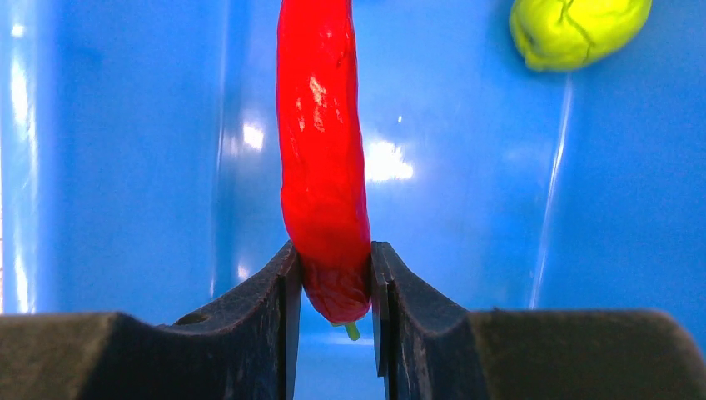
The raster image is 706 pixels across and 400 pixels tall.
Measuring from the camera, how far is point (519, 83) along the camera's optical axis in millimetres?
252

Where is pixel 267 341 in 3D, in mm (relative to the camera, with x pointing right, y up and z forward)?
(-19, -30, 77)

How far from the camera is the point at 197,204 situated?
0.223 metres

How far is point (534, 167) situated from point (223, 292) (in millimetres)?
240

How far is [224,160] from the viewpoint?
0.240 metres

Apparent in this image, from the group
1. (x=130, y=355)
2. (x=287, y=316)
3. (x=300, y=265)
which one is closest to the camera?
(x=130, y=355)

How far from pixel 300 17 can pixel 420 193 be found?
0.172 meters

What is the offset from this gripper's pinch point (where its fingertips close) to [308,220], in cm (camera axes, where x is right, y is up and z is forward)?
(-0.8, 1.3, -3.3)

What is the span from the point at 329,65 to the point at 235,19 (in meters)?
0.161

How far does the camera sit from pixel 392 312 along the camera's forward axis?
0.076 meters

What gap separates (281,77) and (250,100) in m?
0.140

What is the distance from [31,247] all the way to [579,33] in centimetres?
26.7

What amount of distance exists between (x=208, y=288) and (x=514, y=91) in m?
0.253

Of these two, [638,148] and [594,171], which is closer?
[638,148]

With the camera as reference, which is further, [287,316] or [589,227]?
[589,227]

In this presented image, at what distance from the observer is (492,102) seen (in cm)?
25.2

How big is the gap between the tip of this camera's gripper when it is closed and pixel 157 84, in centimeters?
11.6

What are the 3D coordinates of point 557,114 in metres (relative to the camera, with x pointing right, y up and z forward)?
(0.145, 0.063, 0.257)

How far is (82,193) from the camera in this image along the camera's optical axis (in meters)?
0.131

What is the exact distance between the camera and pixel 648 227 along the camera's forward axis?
0.652 ft

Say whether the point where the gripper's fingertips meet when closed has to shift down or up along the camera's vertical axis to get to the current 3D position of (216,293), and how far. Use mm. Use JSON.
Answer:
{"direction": "down", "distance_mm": 46}

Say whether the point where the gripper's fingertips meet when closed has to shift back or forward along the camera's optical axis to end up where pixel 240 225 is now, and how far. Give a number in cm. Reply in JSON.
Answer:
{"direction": "forward", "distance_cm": 9.8}

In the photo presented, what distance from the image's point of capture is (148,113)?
165 mm

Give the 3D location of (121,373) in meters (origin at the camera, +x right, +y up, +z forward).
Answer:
(-0.023, -0.016, 0.034)

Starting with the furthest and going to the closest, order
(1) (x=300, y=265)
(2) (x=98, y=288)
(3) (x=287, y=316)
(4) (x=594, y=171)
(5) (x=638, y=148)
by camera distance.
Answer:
(4) (x=594, y=171)
(5) (x=638, y=148)
(2) (x=98, y=288)
(1) (x=300, y=265)
(3) (x=287, y=316)

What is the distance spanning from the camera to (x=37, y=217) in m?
0.119

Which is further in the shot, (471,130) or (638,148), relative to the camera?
(471,130)
